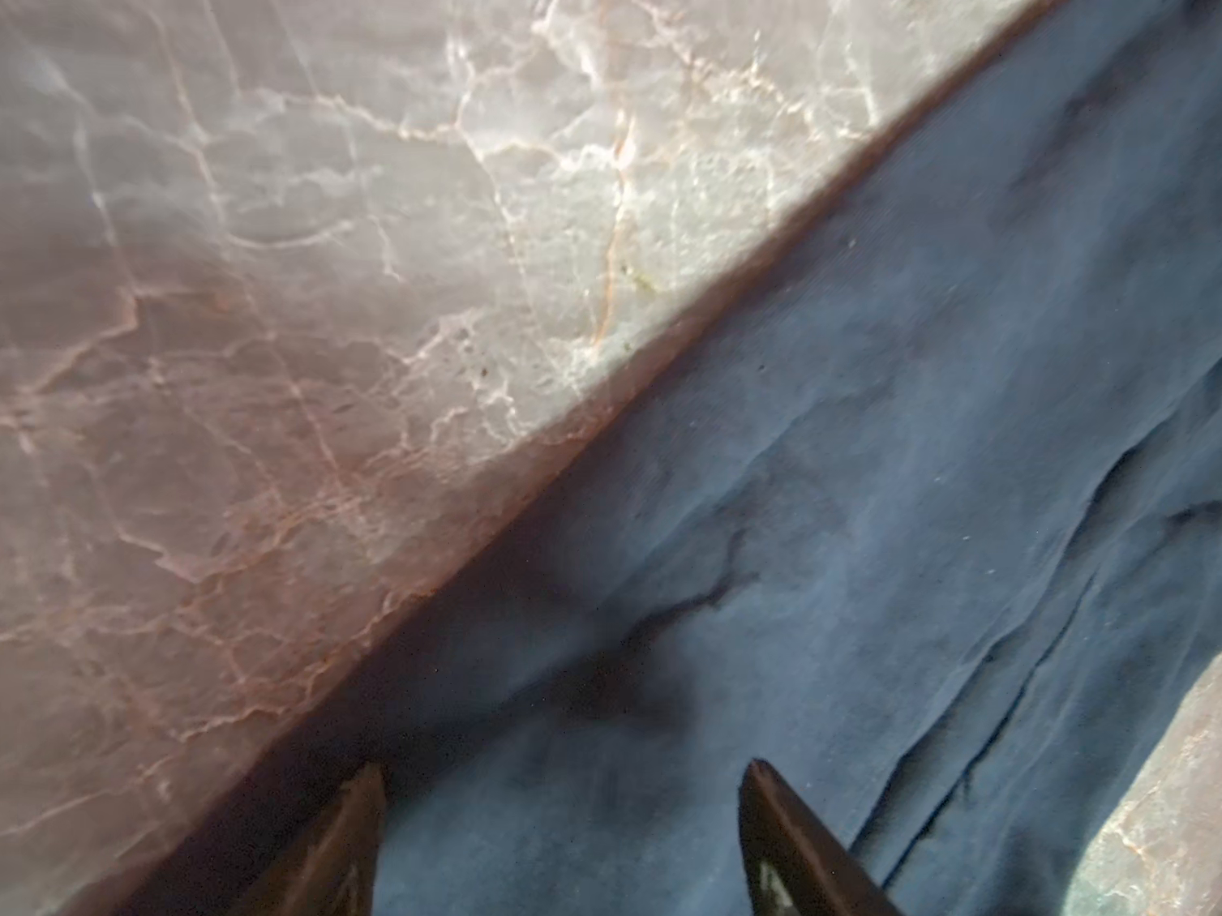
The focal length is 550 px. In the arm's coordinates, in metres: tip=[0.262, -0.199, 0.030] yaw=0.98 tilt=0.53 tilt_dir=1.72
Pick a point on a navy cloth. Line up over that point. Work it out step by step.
Navy cloth: at (904, 558)
Spot straight below the gripper: (520, 738)
Error right in the picture ≈ 0.093 m
Error up in the picture ≈ 0.029 m
Picture right, in the arm's axes = (cos(yaw), sin(yaw)) = (cos(0.98), sin(0.98)) = (0.557, 0.830)
Picture up, in the arm's axes = (-sin(yaw), cos(yaw)) = (-0.830, 0.557)
Move = error right · picture right + error up · picture up = 0.093 · (0.557, 0.830) + 0.029 · (-0.830, 0.557) = (0.028, 0.093) m
New position = tip + move = (0.262, -0.199) + (0.028, 0.093) = (0.290, -0.106) m
Length of the move = √(0.028² + 0.093²) = 0.097 m
Lined up already (within 0.02 m)? 0.097 ≥ 0.02, so no
